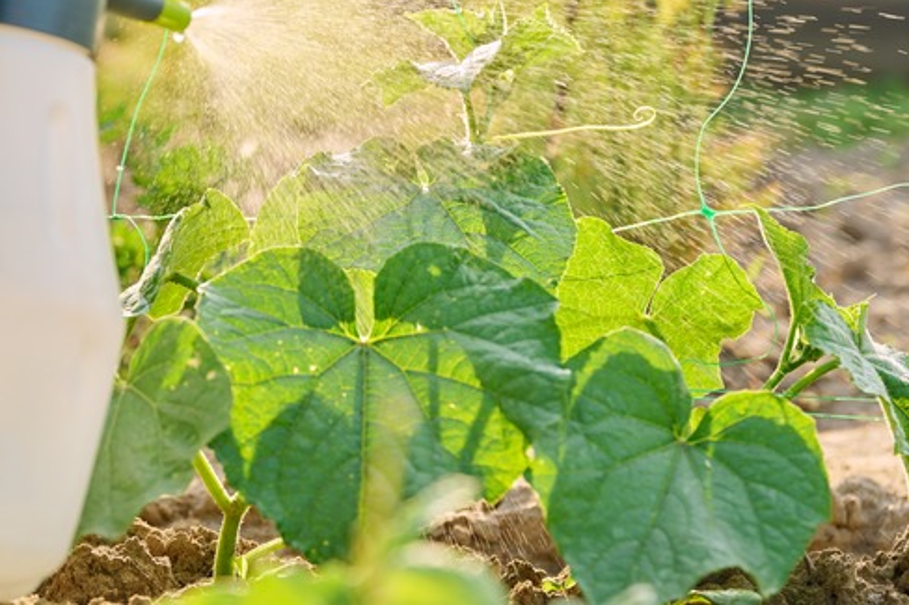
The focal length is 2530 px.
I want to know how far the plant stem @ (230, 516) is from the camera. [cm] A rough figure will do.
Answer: 122cm
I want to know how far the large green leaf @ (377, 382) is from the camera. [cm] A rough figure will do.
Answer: 115cm
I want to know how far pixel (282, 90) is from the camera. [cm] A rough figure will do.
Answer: 149cm
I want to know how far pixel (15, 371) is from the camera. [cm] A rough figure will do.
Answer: 102cm
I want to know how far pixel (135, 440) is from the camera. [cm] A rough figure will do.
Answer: 114cm
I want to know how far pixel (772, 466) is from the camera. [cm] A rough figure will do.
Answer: 114cm
